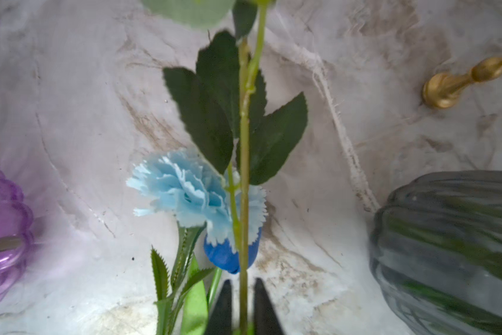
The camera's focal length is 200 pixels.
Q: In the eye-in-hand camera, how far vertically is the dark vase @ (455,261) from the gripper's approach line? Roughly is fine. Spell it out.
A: Sixteen millimetres up
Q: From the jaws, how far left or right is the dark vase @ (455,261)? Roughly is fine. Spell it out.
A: Ninety-five millimetres right
